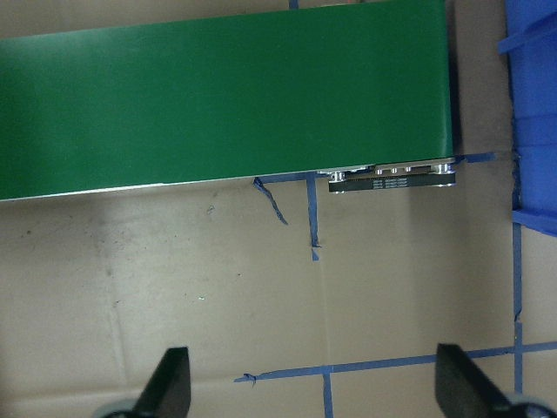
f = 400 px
### Left or right: which way must the jaws travel to line up with the blue bin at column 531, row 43?
right

### Looking down the gripper's axis, how far ahead of the tips is the blue bin? A rough figure will do.
about 274mm

### Vertically, in the gripper's view, how far is the blue bin from the jaws' center line? A rough figure will do.
197mm up

